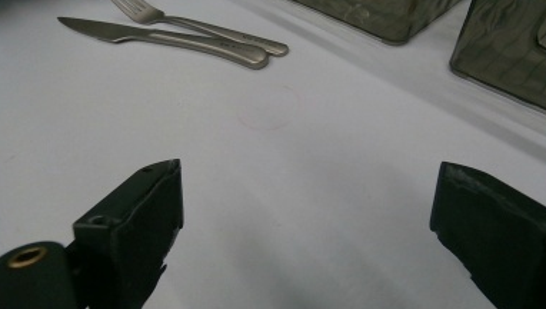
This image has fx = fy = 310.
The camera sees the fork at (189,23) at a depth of 26.1 cm.
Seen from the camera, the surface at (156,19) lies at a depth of 27.7 cm.
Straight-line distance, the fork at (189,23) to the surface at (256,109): 12.5 cm.
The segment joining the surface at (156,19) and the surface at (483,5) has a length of 24.8 cm.
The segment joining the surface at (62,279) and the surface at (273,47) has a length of 19.9 cm.
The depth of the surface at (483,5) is 15.3 cm.
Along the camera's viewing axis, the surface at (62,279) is 5.1 cm out.
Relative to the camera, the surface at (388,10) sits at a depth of 19.5 cm.
